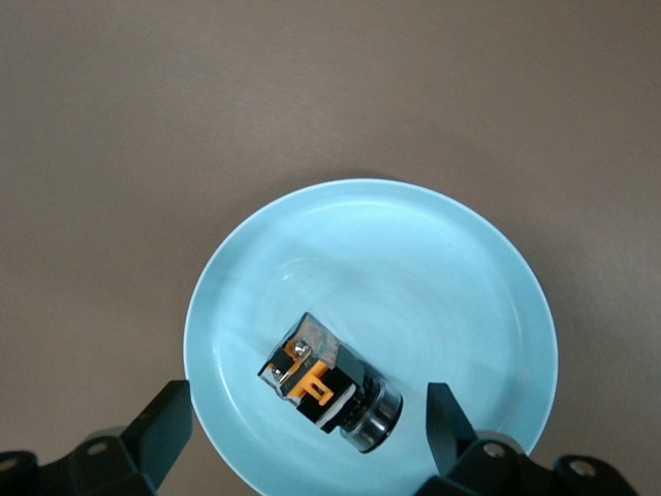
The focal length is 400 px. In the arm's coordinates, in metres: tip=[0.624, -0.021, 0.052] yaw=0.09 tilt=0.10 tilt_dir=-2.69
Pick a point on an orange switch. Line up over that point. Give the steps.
Orange switch: pixel (328, 386)
Going straight down, the gripper lands at: (315, 380)
Offset right in the image ~ 0.006 m
Offset up in the image ~ -0.004 m
Image right, in the arm's axes = (cos(yaw), sin(yaw)) = (cos(0.09), sin(0.09)) = (0.996, 0.090)
Image up, in the arm's axes = (-sin(yaw), cos(yaw)) = (-0.090, 0.996)
Move = offset right * image right + offset up * image up = 0.006 * (0.996, 0.090) + (-0.004) * (-0.090, 0.996) = (0.006, -0.003) m
Goal = tip + move = (0.624, -0.021) + (0.006, -0.003) = (0.630, -0.024) m
Distance to move = sqrt(0.006**2 + (-0.003)**2) = 0.007 m
Already lined up (within 0.02 m)? 0.007 < 0.02, so yes
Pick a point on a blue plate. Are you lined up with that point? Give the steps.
Blue plate: pixel (434, 269)
Going straight down, the gripper lands at: (315, 380)
Offset right in the image ~ 0.057 m
Offset up in the image ~ 0.047 m
Image right, in the arm's axes = (cos(yaw), sin(yaw)) = (cos(0.09), sin(0.09)) = (0.996, 0.090)
Image up, in the arm's axes = (-sin(yaw), cos(yaw)) = (-0.090, 0.996)
Move = offset right * image right + offset up * image up = 0.057 * (0.996, 0.090) + 0.047 * (-0.090, 0.996) = (0.053, 0.052) m
Goal = tip + move = (0.624, -0.021) + (0.053, 0.052) = (0.677, 0.031) m
Distance to move = sqrt(0.053**2 + 0.052**2) = 0.074 m
Lined up (within 0.02 m)? 0.074 >= 0.02, so no
